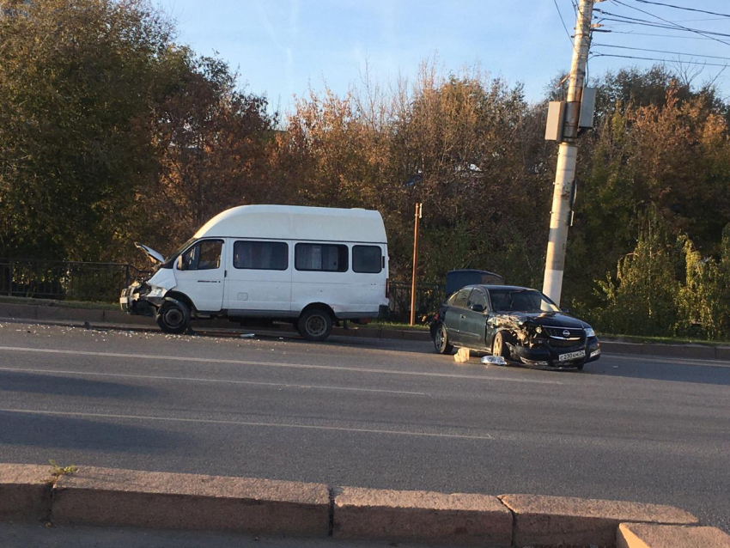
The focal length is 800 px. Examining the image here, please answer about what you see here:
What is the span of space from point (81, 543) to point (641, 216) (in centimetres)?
2909

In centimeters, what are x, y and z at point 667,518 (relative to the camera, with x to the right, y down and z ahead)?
(192, 155, 505)

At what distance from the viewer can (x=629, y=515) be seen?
5.07m

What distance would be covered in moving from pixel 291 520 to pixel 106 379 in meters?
5.88

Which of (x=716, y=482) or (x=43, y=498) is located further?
(x=716, y=482)

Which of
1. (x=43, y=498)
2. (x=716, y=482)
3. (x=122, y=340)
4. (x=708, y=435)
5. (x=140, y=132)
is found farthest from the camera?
(x=140, y=132)

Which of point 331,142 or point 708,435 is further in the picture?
point 331,142

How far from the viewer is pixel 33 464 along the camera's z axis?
19.5ft

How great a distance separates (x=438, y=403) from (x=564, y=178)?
30.6ft

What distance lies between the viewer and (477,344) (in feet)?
48.3

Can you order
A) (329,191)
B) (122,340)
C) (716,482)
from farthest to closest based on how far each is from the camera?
(329,191) > (122,340) > (716,482)

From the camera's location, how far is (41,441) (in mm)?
6812

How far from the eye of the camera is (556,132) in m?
17.5

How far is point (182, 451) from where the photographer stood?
262 inches

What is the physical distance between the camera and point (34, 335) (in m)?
14.3

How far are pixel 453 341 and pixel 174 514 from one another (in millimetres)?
11039

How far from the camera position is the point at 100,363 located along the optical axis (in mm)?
11344

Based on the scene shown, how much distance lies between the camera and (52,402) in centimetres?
842

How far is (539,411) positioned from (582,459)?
2.47m

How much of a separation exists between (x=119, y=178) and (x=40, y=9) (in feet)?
17.0

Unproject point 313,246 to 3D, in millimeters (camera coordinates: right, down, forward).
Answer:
(-1079, -562, 16562)

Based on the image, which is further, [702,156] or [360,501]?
[702,156]

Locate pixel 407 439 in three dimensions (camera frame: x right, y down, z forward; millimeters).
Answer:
(406, 1581, 7625)
